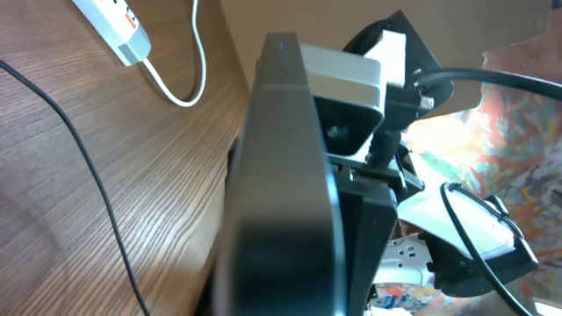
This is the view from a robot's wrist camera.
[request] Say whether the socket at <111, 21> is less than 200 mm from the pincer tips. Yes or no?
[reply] no
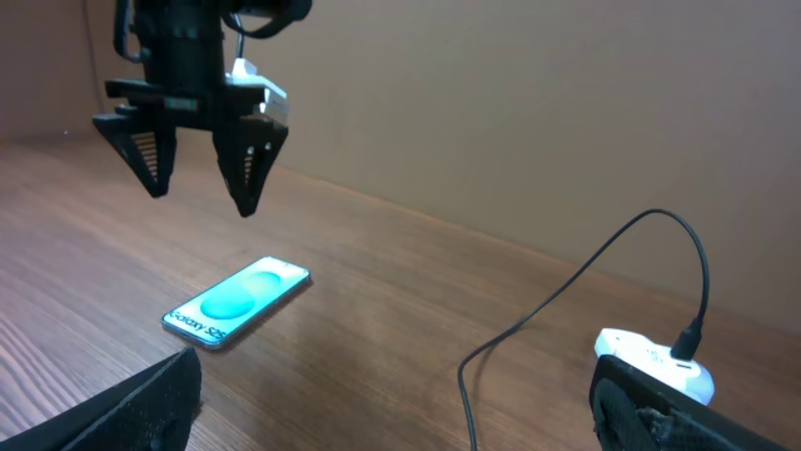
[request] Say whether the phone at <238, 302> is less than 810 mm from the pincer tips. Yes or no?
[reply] yes
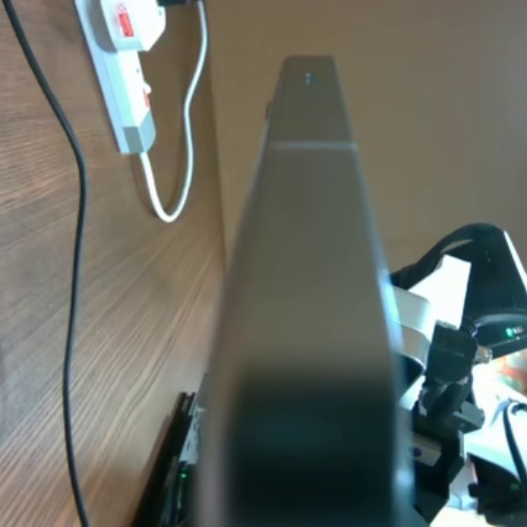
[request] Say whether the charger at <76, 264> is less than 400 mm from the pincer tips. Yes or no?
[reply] yes
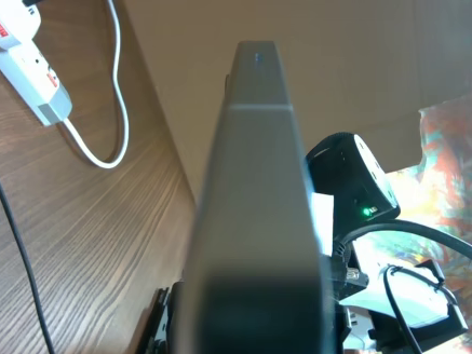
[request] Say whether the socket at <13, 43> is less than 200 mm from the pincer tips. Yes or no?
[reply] no
